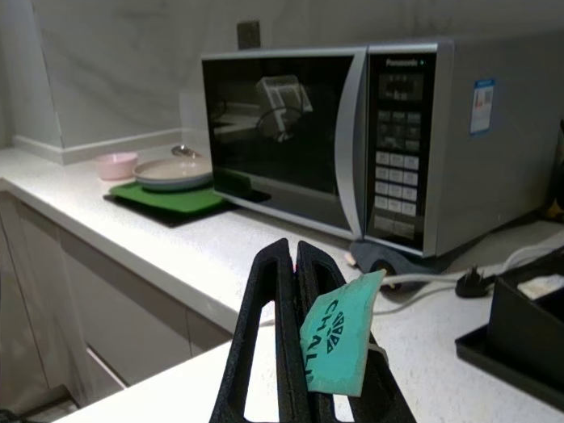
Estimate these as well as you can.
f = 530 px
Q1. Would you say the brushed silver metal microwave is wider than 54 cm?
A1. Nope

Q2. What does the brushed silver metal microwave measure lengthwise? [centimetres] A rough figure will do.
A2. About 56 cm

